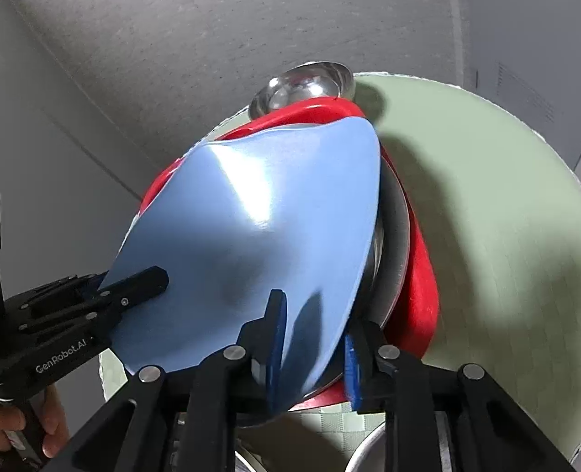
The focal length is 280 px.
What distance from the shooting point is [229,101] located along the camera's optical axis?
1.179 meters

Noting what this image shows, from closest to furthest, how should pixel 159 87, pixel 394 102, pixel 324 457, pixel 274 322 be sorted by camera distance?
1. pixel 274 322
2. pixel 324 457
3. pixel 394 102
4. pixel 159 87

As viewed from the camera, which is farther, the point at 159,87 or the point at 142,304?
the point at 159,87

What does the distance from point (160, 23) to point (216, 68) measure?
32.9cm

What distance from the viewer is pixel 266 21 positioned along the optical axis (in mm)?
872

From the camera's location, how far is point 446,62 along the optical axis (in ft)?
3.459

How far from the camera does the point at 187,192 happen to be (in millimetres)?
194

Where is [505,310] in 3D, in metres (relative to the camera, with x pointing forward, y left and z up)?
(0.142, -0.140, -0.050)

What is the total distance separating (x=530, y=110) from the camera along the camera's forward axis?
2.501ft

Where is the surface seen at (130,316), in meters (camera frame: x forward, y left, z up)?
(0.148, 0.098, -0.049)

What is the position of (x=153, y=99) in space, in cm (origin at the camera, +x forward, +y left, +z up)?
(107.9, 63.8, 60.9)

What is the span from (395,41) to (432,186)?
1.175 metres

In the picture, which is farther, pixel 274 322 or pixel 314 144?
pixel 314 144

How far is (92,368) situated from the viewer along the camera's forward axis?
0.723m

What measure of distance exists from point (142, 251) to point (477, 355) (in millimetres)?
227

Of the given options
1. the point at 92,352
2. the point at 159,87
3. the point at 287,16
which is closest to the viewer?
the point at 92,352

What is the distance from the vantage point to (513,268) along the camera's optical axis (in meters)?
0.149

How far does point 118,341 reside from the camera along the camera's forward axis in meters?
0.133

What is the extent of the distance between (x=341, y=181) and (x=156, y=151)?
1.468 metres

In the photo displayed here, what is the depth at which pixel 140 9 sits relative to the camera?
70.8 cm

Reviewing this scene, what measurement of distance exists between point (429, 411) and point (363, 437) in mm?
132

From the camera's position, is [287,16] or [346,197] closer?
[346,197]

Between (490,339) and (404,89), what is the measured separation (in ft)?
0.844
